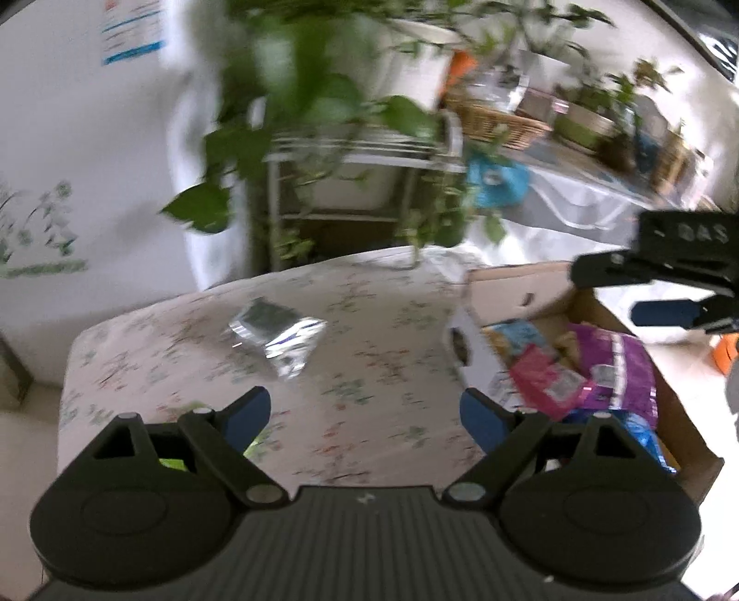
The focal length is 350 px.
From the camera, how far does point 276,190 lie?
0.57 meters

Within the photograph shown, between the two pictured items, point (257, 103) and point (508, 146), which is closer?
point (257, 103)

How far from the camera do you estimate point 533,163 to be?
450mm

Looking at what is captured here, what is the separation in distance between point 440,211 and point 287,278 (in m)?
0.21

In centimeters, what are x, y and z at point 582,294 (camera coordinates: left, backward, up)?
(-26.8, -36.3, 2.0)

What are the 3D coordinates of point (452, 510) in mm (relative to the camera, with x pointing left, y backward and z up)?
(-16, -54, -37)

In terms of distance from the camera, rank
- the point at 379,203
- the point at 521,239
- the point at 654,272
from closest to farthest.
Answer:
the point at 654,272 → the point at 521,239 → the point at 379,203

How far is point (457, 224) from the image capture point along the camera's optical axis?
1.355 feet

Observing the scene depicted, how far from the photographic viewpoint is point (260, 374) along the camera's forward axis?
12.11 inches

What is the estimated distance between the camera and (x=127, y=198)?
27.7 cm

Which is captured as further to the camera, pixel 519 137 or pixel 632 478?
pixel 519 137

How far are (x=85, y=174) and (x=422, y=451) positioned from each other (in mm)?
423

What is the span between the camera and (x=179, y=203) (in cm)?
25.9

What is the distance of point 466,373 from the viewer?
0.30 m

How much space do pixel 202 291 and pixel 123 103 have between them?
0.785ft

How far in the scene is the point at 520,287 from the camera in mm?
325

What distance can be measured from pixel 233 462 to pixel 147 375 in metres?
0.29

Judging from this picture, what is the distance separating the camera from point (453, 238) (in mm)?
428

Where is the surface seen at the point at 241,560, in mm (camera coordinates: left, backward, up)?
(19, -40, -39)

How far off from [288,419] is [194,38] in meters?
0.38

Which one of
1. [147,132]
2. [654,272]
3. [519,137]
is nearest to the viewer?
[654,272]

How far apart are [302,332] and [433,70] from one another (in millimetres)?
326

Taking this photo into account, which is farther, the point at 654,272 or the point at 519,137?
the point at 519,137
